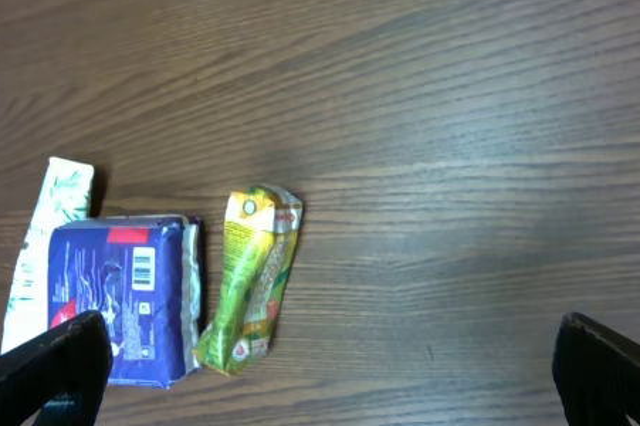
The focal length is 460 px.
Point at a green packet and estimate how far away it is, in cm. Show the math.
Location: (263, 219)
Edges: (228, 374), (270, 187)
Size in the image = √((270 − 228)² + (374 − 187)²) = 192 px
True size ≈ 14.2 cm
Distance from the camera = focal length × true size / size in the image = 460 × 14.2 / 192 = 34.0 cm
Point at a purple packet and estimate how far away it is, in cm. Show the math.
Location: (124, 260)
Edges: (124, 217), (124, 384)
Size in the image = 384 − 217 = 167 px
True size ≈ 13.2 cm
Distance from the camera = focal length × true size / size in the image = 460 × 13.2 / 167 = 36.4 cm
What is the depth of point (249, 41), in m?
0.410
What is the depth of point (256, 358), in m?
0.369
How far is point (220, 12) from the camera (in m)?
0.422
